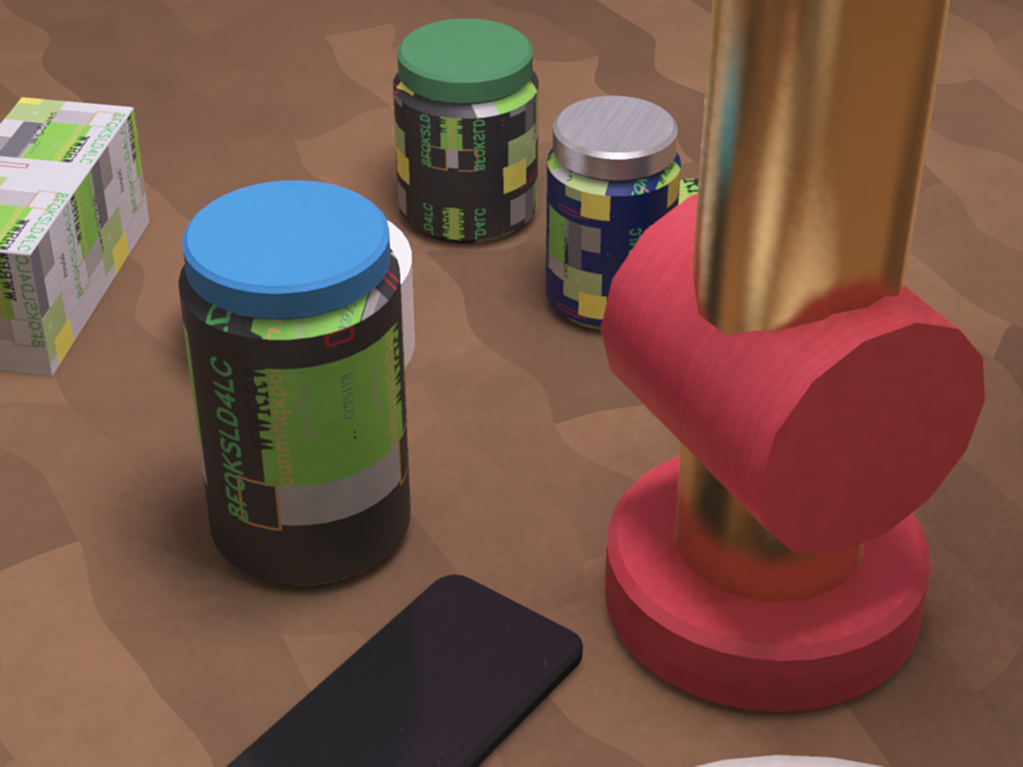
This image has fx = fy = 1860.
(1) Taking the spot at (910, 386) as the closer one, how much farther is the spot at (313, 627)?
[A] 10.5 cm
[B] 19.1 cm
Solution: A
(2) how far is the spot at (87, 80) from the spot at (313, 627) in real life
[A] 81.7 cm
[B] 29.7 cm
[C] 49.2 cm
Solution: C
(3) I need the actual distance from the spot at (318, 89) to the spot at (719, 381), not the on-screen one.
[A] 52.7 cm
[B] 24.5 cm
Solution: A
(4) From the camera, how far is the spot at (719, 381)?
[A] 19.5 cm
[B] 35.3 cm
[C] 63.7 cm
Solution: C
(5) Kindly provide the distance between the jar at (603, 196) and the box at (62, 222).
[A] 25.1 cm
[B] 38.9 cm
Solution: A
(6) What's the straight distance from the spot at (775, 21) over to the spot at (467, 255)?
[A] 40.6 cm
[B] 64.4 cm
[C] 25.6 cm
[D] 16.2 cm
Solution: A
